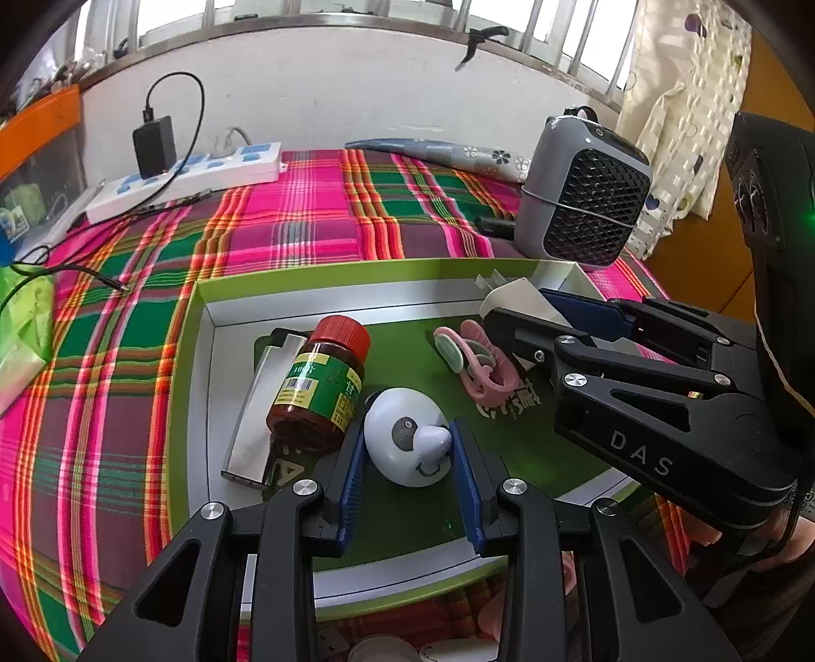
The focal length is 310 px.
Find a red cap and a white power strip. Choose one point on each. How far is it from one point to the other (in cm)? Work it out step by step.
Red cap: at (341, 329), depth ≈ 13.2 cm
White power strip: at (255, 164), depth ≈ 25.2 cm
Gap in the image plane ≈ 21.6 cm
Depth gap = 25.2 - 13.2 = 12.0 cm
Total distance = sqrt(gap in the image plane^2 + depth gap^2) = sqrt(21.6^2 + 12.0^2) = 24.7 cm
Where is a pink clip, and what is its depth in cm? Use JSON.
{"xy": [493, 385], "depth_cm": 14.1}
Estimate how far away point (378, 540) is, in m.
0.108
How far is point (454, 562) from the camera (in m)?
0.106
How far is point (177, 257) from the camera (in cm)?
18.4
